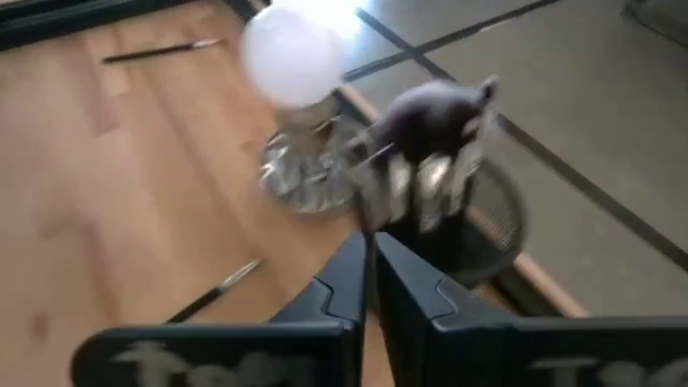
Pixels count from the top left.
### If you stretched a string from the cup at (462, 215) straight to the spot at pixel (576, 153), how long would it be (feet)?
Around 5.3 ft.

### Find the depth of the cup at (462, 215). I need it in feet.
Around 0.6 ft.

### depth of the spot at pixel (504, 306)
I need it in feet.
Around 0.8 ft.

### Distance from camera: which is greater, the spot at pixel (576, 153) or the spot at pixel (564, 304)?
The spot at pixel (576, 153).

### Estimate how far from the lens the spot at pixel (621, 199) is. I need it in feet.
Around 4.5 ft.

### Tell me the distance from the viewpoint to the spot at pixel (603, 41). I need it in feet.
Around 6.6 ft.

### How far does the spot at pixel (677, 124) lie from the point of view of this shot (feet)?
Around 5.3 ft.

